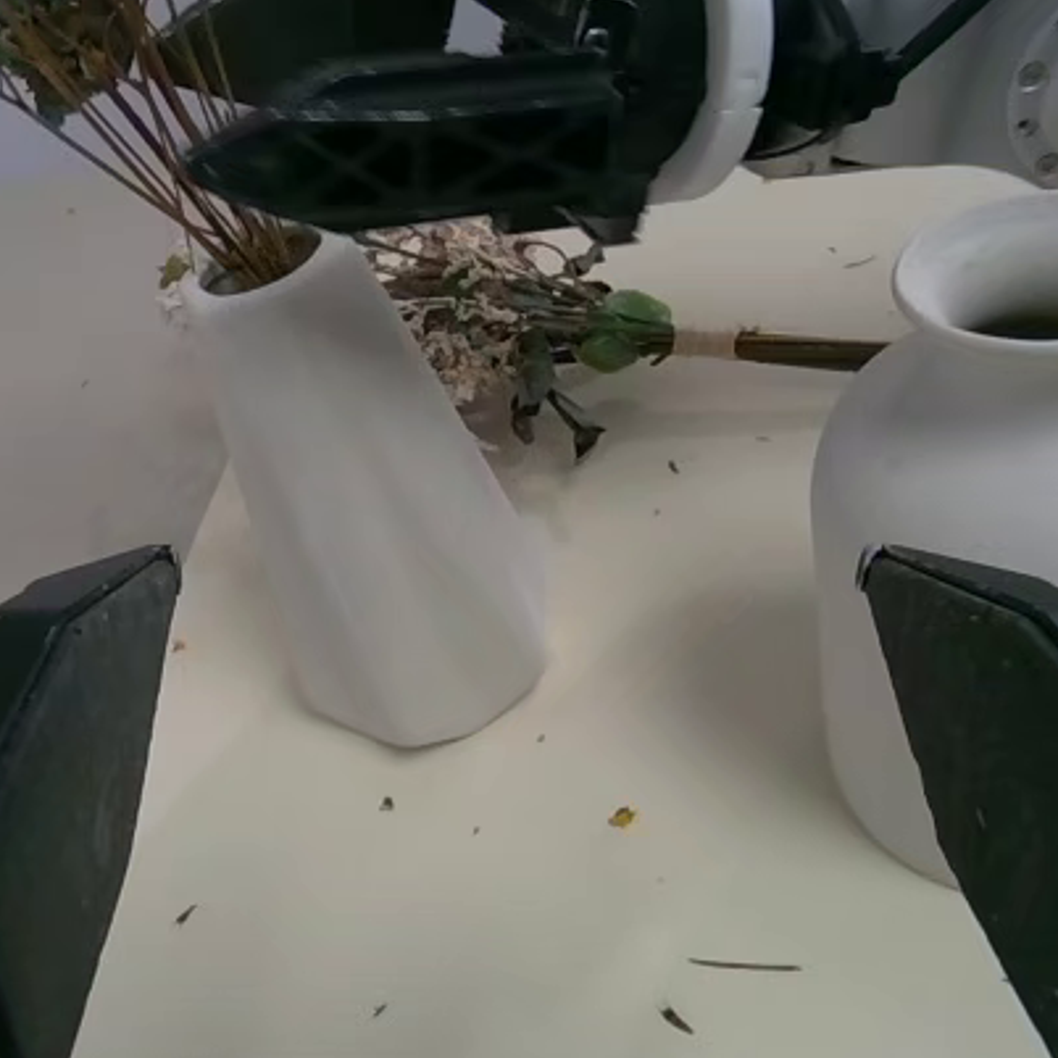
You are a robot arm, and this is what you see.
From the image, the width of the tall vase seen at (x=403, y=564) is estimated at 0.062 meters.
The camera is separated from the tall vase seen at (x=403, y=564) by 0.261 meters.
